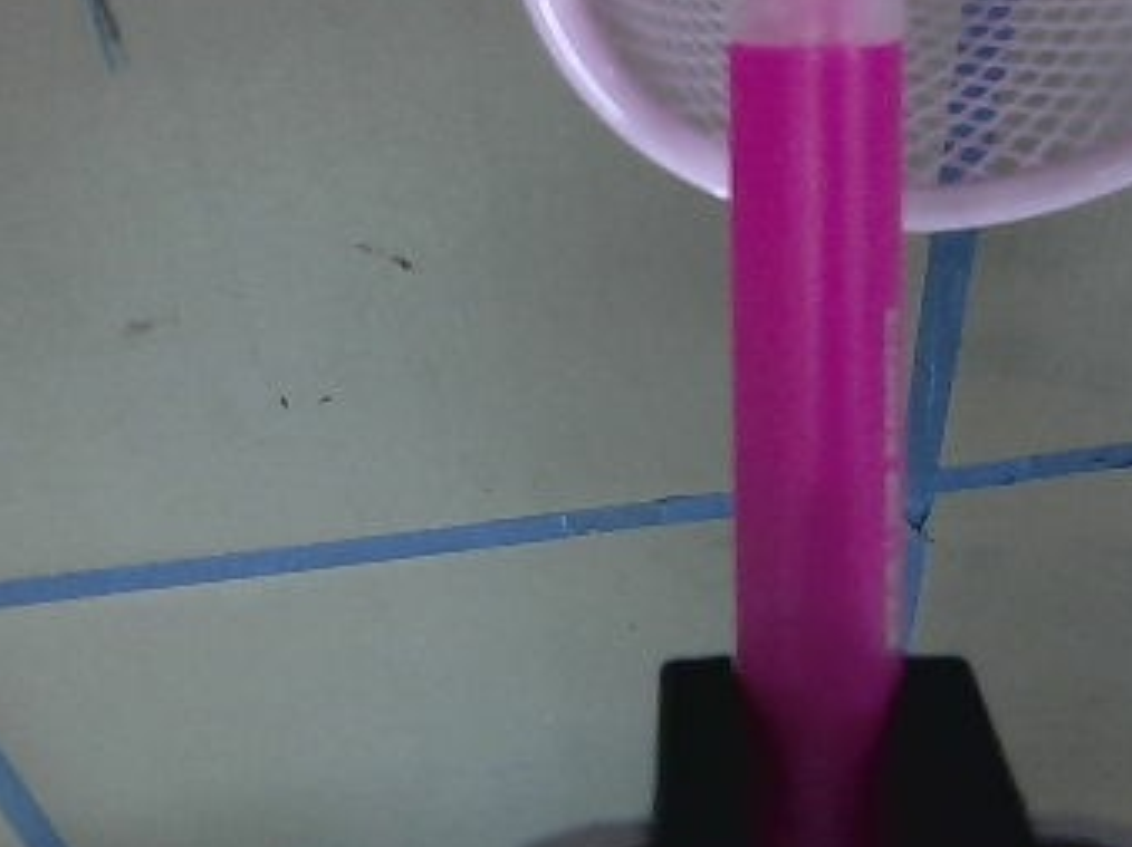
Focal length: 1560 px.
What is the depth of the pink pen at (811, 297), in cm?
14.3
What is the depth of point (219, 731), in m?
0.411
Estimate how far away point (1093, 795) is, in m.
0.517
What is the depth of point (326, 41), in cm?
26.1
